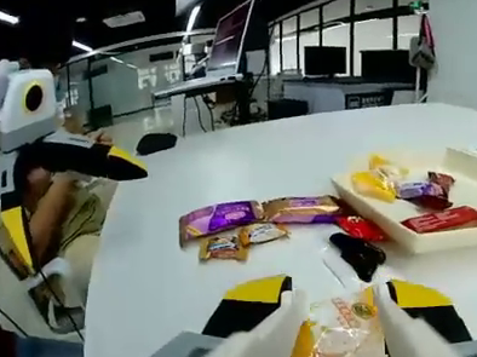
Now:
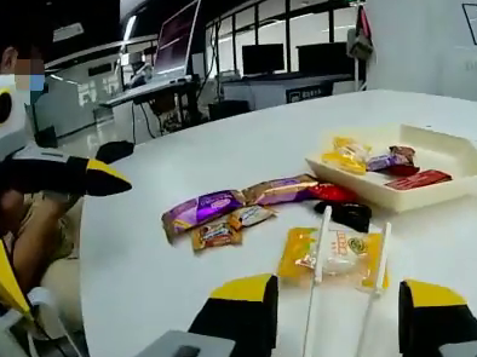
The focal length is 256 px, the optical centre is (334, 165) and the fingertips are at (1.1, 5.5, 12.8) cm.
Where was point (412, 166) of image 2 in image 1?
[445, 199]
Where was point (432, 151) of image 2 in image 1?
[474, 181]
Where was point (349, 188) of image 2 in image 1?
[368, 218]
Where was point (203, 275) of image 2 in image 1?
[202, 288]
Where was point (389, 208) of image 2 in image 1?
[407, 248]
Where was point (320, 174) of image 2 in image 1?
[343, 197]
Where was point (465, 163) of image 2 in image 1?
out of view
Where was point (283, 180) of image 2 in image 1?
[303, 200]
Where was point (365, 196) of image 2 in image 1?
[384, 230]
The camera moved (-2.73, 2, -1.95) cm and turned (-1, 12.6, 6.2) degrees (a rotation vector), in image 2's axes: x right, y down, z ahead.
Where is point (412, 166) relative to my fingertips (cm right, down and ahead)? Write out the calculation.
Same point in image 1: (445, 199)
Lens distortion: too large to triangulate
Estimated depth ≈ 27.9 cm
Right of the camera ≈ 8.7 cm
Down from the camera ≈ 0.1 cm
Offset = (right, down, depth) − fingertips = (8.7, 0.1, 27.9) − (1.1, 5.5, 12.8) = (7.6, -5.4, 15.1) cm
Between the fingers? no
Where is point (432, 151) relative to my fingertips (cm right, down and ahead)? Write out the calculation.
Same point in image 1: (474, 181)
Lens distortion: too large to triangulate
Estimated depth ≈ 35.0 cm
Right of the camera ≈ 14.1 cm
Down from the camera ≈ -2.0 cm
Offset = (right, down, depth) − fingertips = (14.1, -2.0, 35.0) − (1.1, 5.5, 12.8) = (13.0, -7.5, 22.2) cm
Between the fingers? no
